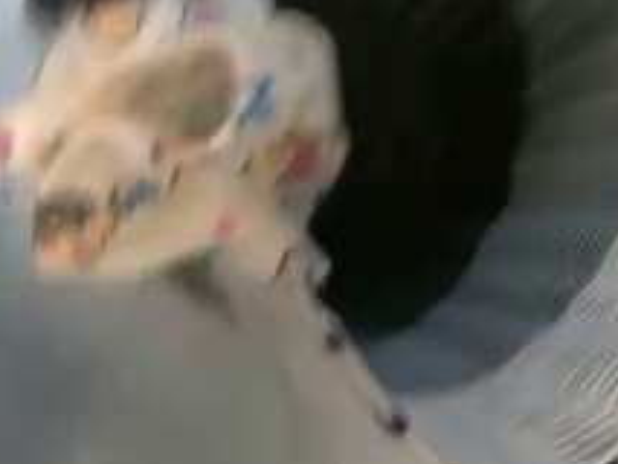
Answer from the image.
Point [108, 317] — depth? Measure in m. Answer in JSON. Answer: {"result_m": 0.77}
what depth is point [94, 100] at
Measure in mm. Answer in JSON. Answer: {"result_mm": 306}
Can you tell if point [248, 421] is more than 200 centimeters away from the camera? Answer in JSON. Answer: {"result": false}
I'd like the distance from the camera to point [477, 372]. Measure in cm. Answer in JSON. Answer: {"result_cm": 53}
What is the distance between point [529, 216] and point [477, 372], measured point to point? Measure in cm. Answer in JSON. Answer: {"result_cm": 15}
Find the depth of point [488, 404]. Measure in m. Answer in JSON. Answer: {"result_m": 0.48}
